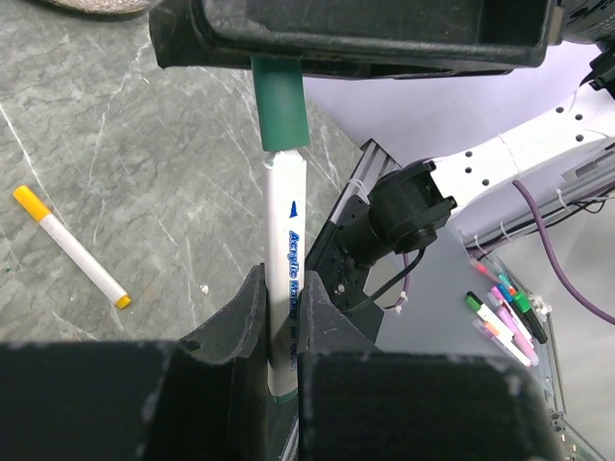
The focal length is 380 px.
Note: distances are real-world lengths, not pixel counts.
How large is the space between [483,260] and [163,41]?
778 mm

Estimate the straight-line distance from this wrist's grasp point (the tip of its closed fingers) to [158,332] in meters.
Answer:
0.207

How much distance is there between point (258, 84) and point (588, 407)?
0.983m

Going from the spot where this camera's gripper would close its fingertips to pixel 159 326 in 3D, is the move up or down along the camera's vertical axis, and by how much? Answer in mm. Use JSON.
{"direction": "down", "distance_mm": 60}

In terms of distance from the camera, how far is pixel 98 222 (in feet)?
1.058

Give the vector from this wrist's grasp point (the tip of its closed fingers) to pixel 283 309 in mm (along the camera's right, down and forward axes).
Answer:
(-1, 6, -33)

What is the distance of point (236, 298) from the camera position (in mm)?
109

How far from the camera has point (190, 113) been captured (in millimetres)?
457

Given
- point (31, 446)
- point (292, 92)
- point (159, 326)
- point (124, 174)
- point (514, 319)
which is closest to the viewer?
point (31, 446)

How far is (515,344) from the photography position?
0.662 meters

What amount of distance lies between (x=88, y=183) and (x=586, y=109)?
48.6 centimetres

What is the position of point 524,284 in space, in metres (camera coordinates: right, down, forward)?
(0.501, 0.119, 0.858)

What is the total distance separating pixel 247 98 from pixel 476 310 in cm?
50.6

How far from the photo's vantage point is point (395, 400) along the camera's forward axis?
0.108 ft

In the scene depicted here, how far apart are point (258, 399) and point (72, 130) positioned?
14.02 inches

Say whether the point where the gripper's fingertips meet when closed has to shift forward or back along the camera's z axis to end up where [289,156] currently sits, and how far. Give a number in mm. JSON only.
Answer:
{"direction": "back", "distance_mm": 51}

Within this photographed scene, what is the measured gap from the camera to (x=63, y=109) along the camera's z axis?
0.354 m

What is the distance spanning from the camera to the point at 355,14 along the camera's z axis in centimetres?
7.9

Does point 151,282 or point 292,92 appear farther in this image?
point 151,282

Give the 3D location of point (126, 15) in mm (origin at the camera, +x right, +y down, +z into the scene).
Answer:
(-228, -275, 471)

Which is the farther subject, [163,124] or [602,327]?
[602,327]

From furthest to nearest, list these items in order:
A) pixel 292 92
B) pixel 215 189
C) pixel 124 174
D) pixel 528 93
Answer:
pixel 528 93 > pixel 215 189 > pixel 124 174 > pixel 292 92

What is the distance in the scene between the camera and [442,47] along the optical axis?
3.47 inches

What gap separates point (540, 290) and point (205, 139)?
32.38 inches

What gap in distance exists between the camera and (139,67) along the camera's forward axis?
0.442 m

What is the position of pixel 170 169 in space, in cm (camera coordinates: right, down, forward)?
(-14.4, -6.7, 39.8)

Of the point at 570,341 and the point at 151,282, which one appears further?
the point at 570,341
